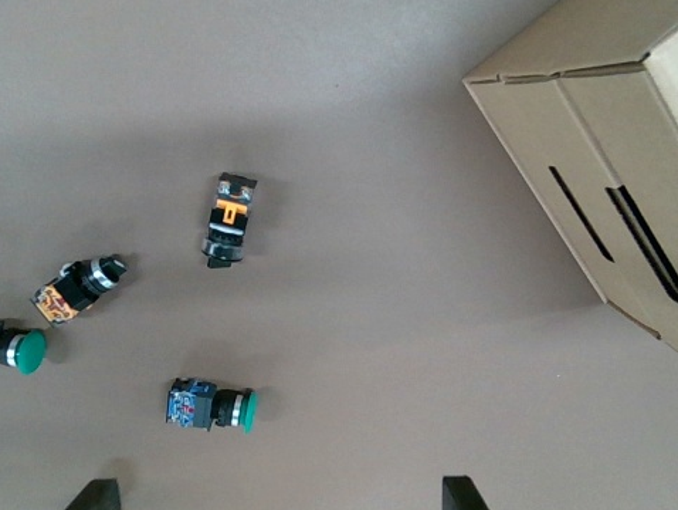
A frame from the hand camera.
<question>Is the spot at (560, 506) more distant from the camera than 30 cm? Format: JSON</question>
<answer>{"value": true}</answer>
